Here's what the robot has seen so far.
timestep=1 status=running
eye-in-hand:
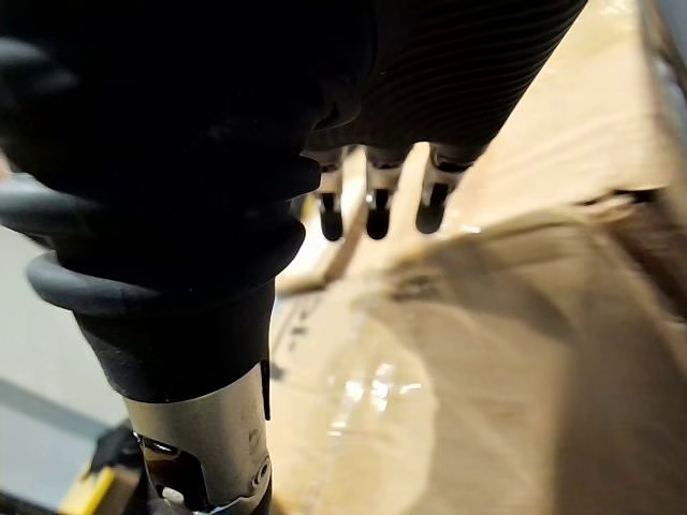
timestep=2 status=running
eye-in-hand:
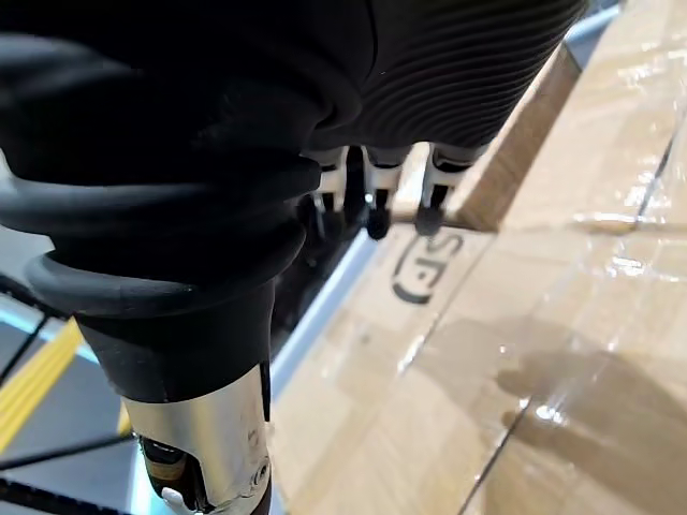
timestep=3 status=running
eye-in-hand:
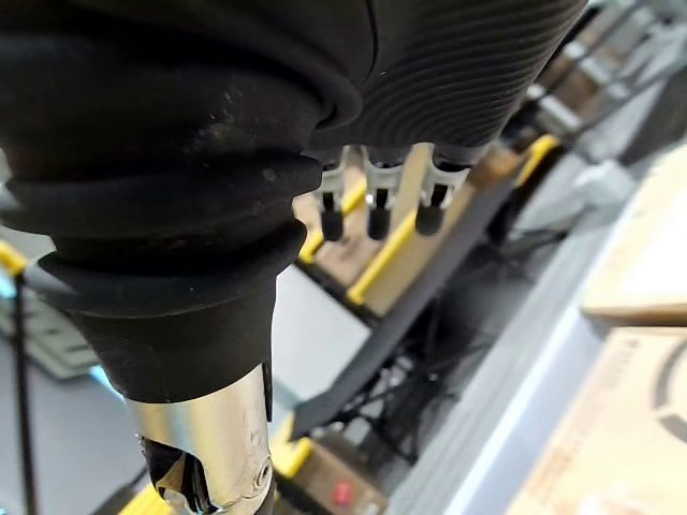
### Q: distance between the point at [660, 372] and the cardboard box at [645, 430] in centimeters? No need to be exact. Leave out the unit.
4

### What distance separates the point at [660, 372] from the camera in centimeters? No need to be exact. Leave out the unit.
18

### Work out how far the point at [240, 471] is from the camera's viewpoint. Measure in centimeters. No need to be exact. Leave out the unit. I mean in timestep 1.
8

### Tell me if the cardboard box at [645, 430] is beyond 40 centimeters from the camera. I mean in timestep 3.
no

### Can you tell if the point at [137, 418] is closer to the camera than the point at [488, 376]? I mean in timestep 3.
yes

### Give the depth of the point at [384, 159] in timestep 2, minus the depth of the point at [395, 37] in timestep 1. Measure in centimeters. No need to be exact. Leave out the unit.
6

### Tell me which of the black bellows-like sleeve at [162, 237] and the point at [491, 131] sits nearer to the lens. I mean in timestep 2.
black bellows-like sleeve at [162, 237]

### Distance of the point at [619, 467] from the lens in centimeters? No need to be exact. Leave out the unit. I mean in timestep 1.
8

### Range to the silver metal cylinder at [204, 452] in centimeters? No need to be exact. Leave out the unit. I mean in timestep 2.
8

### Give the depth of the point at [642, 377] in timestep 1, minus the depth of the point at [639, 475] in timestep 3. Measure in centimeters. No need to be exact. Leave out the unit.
-7

